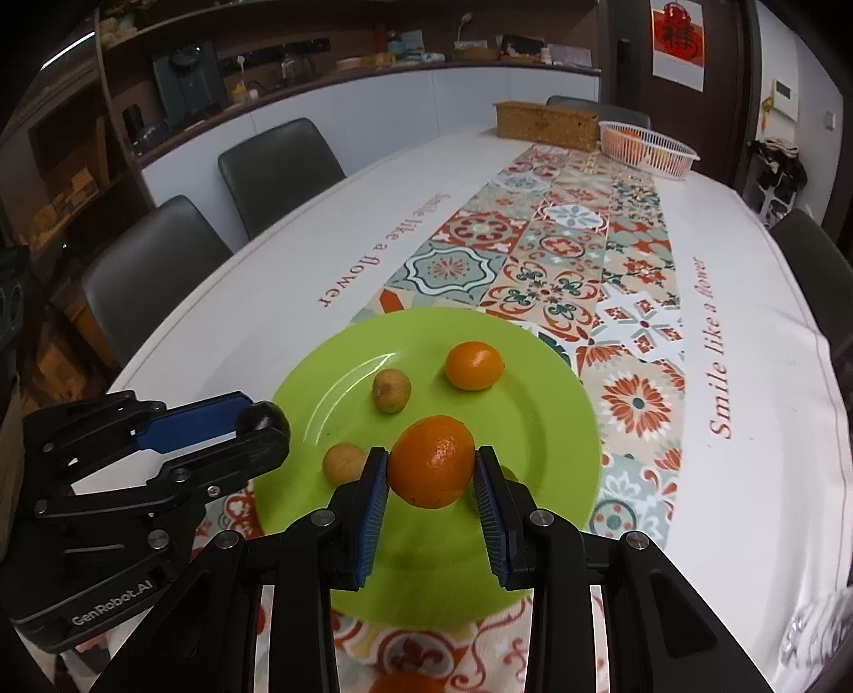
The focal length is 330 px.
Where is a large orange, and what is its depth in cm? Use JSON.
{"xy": [431, 462], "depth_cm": 10.5}
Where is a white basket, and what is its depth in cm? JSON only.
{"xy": [646, 150], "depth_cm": 48.0}
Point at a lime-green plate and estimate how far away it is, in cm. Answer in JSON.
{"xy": [431, 578], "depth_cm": 14.5}
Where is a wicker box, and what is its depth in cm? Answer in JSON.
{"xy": [570, 128], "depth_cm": 57.5}
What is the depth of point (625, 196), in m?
0.422
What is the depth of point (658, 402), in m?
0.202
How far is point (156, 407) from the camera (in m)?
0.112
